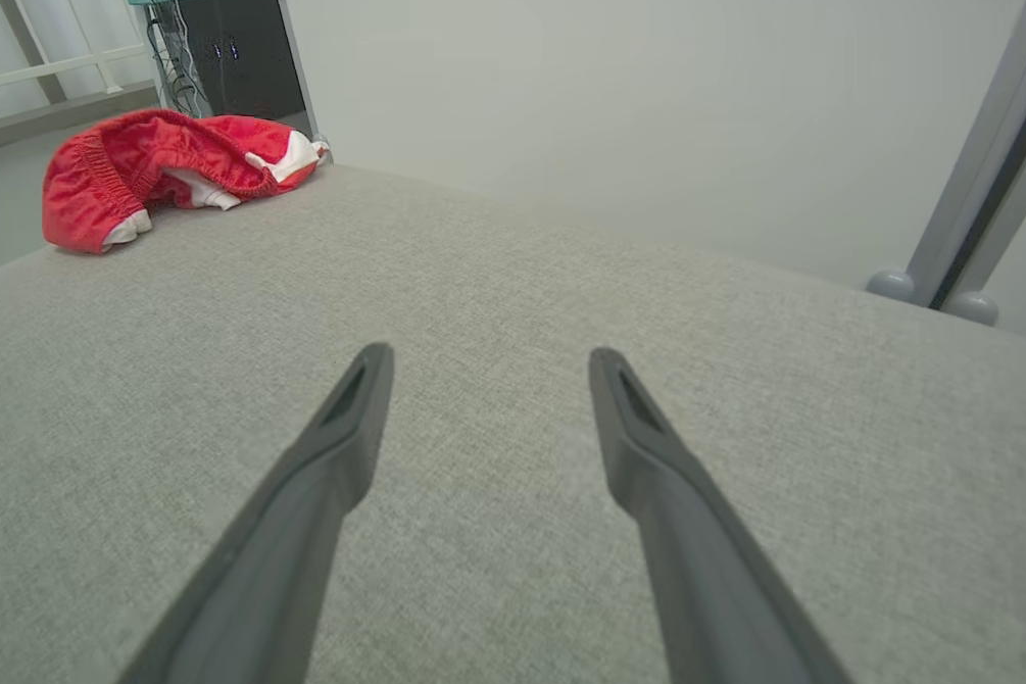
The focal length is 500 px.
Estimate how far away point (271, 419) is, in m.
0.202
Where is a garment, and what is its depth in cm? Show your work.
Pixel: (161, 169)
Edge pixels: (41, 206), (288, 126)
Span in pixels = √((288 - 41)² + (206 - 126)²) = 260 px
Actual span ≈ 21.1 cm
Distance = focal length · actual span / span in pixels = 500 · 21.1 / 260 = 40.6 cm
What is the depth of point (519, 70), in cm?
64.3
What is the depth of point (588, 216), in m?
0.687
